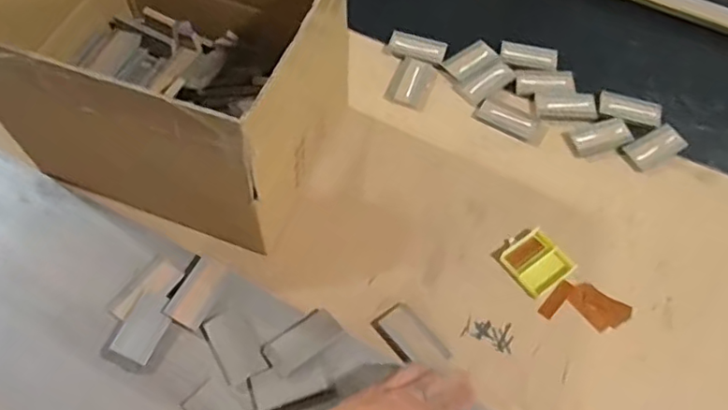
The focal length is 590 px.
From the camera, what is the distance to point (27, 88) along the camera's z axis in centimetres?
53.5

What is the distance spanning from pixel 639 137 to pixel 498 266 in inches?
11.19

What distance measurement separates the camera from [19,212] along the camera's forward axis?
687mm

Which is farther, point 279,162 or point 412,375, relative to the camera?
point 279,162

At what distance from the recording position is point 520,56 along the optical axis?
84.5cm

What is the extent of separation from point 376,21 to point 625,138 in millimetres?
561

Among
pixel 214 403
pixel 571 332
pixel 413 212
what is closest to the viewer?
pixel 214 403

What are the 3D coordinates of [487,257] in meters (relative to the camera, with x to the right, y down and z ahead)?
(0.145, 0.062, 0.692)

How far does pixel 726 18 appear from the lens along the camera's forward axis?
2.927 ft

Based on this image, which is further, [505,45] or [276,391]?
[505,45]

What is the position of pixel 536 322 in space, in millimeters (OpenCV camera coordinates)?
(193, 131, 654)

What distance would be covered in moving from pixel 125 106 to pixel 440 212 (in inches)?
14.87

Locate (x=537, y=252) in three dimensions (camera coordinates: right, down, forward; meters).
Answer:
(0.205, 0.056, 0.694)

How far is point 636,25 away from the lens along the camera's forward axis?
0.941 metres

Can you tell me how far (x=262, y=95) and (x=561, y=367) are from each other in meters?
0.425

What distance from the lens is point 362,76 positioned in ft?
2.663

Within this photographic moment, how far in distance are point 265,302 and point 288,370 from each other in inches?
3.13

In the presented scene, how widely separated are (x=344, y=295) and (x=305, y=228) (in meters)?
0.093

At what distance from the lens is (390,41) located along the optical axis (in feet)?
2.796

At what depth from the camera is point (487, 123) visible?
79.2cm

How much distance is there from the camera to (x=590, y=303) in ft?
2.174

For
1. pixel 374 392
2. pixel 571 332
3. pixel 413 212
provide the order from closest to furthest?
1. pixel 374 392
2. pixel 571 332
3. pixel 413 212
